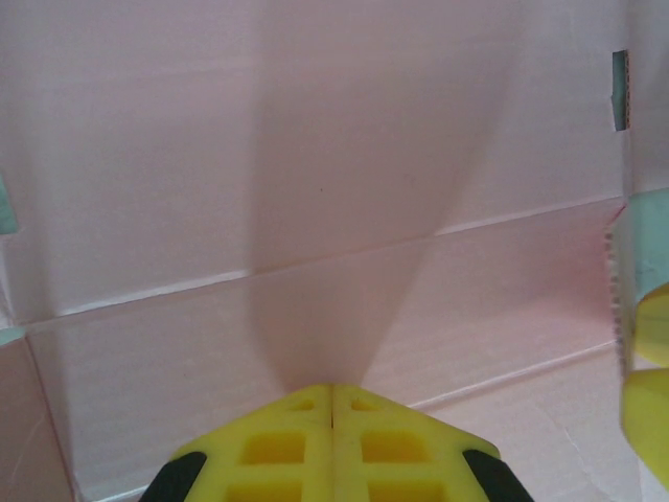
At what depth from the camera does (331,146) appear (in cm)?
9.1

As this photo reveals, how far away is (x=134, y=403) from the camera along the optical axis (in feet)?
0.280

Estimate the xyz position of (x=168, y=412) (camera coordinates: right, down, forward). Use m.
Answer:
(-0.034, 0.034, 0.087)

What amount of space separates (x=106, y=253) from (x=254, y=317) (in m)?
0.033

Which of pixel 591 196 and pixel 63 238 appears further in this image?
pixel 591 196

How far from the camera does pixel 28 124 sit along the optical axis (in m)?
0.077

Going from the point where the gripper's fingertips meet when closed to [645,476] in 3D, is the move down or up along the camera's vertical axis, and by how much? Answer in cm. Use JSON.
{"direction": "down", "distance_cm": 3.2}

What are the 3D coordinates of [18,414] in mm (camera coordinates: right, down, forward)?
(-59, 31, 78)

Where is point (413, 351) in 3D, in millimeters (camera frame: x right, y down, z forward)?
(21, 24, 100)

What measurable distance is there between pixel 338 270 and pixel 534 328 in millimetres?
56

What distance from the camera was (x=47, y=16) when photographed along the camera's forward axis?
7.6cm

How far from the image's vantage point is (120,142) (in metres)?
0.081

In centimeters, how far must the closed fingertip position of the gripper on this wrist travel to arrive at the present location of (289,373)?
1.2

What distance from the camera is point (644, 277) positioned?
0.379 ft

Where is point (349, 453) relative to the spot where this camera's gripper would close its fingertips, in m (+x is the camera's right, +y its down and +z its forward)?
(0.002, -0.004, -0.030)

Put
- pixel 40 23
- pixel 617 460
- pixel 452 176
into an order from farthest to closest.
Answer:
pixel 617 460, pixel 452 176, pixel 40 23

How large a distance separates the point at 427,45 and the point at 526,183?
4.2cm

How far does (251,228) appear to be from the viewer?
0.088 meters

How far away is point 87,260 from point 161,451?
0.142 ft

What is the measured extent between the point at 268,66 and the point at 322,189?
0.028m

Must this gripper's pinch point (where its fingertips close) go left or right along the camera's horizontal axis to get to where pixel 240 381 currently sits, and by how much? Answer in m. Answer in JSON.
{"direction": "left", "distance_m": 0.020}

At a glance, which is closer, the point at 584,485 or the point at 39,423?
the point at 39,423

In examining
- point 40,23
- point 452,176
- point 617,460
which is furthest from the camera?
point 617,460

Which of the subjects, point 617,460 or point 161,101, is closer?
point 161,101

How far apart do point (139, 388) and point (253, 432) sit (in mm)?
31

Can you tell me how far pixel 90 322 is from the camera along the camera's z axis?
8.2 centimetres

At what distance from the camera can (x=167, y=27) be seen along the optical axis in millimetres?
81
